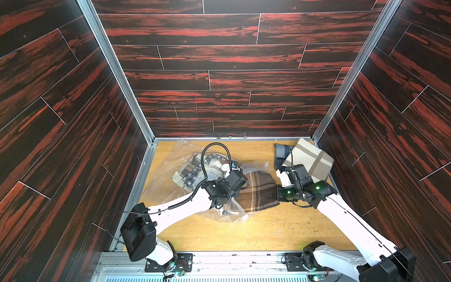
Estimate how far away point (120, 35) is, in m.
0.75
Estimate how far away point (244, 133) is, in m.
1.23
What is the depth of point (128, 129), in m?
1.00
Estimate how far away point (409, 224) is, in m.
0.63
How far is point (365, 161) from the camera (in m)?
0.82
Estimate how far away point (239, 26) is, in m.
0.72
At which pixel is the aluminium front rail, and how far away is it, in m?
(211, 266), 0.750 m
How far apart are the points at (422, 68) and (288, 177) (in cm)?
57.1
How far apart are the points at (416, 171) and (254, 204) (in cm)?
58.9
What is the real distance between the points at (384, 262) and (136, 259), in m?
0.58
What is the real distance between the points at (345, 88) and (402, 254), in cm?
83.9
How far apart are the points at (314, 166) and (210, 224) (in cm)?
66.8
